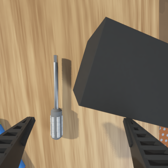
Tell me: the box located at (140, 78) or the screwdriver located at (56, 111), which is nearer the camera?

the box

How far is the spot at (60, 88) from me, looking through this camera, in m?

0.188 metres

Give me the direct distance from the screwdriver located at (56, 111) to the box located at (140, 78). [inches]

4.7 inches

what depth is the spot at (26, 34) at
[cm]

17.4 centimetres

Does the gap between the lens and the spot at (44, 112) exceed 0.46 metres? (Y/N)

N

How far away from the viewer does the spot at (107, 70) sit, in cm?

10.5 centimetres

